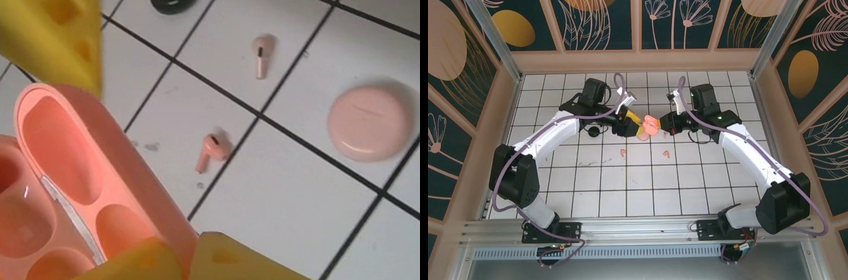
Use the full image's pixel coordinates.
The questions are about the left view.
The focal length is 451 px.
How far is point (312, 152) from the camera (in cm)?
30.8
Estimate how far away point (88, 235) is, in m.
0.109
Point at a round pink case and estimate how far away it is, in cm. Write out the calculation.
Position in the image: (370, 120)
Endpoints: (364, 84), (376, 161)
Apparent size = √((376 − 364)² + (161 − 84)²) = 78 px
Real size ≈ 4.9 cm
Distance = focal length × real size / apparent size = 451 × 4.9 / 78 = 28.3 cm
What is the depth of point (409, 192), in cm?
27.0
